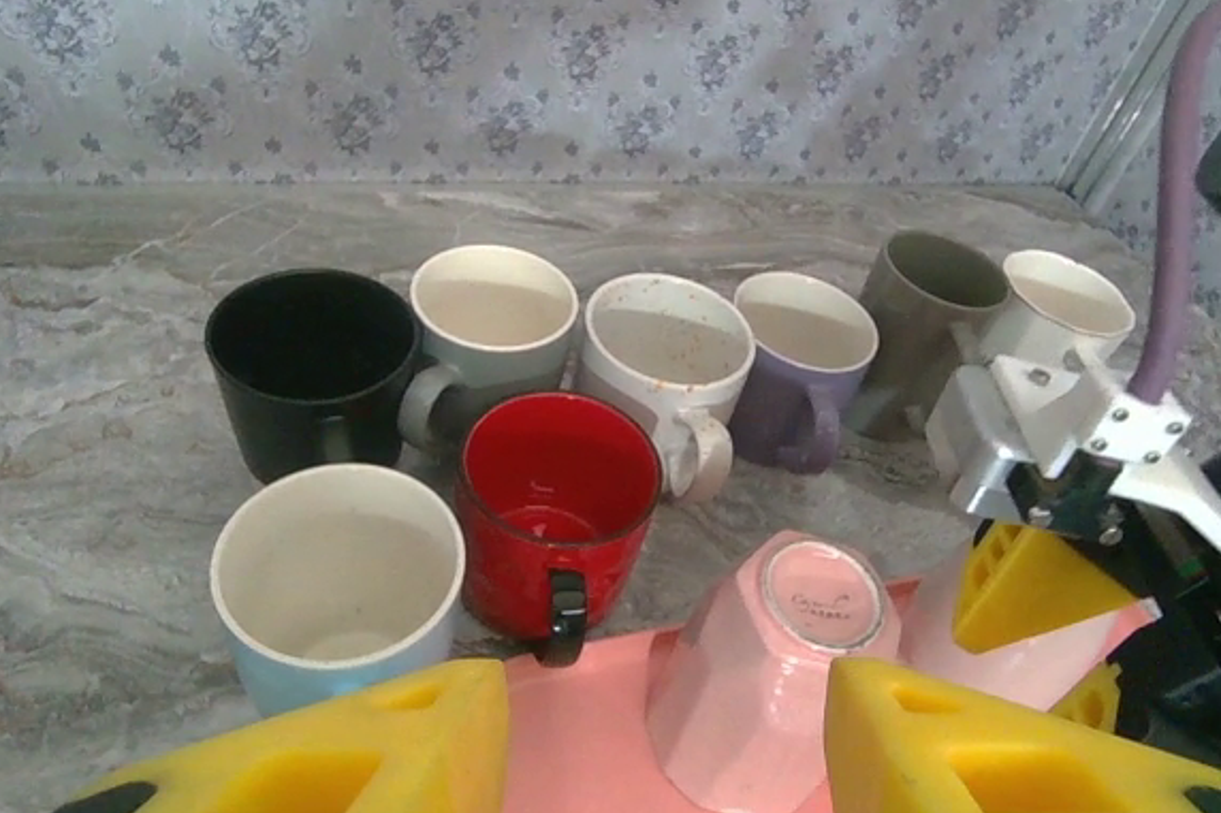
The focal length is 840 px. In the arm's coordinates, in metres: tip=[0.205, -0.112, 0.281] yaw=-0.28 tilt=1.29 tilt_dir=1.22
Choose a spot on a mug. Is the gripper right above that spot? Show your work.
Mug: pixel (773, 696)
Spot straight below the gripper: below the image
Offset right in the image ≈ 0.075 m
Offset up in the image ≈ 0.098 m
Image right, in the arm's axes = (cos(yaw), sin(yaw)) = (cos(-0.28), sin(-0.28)) = (0.961, -0.276)
Image up, in the arm's axes = (-sin(yaw), cos(yaw)) = (0.276, 0.961)
Move = offset right * image right + offset up * image up = 0.075 * (0.961, -0.276) + 0.098 * (0.276, 0.961) = (0.099, 0.073) m
Goal = tip + move = (0.205, -0.112) + (0.099, 0.073) = (0.304, -0.039) m
Length of the move = sqrt(0.099^2 + 0.073^2) = 0.123 m
Lined up (within 0.02 m)? 0.123 >= 0.02, so no
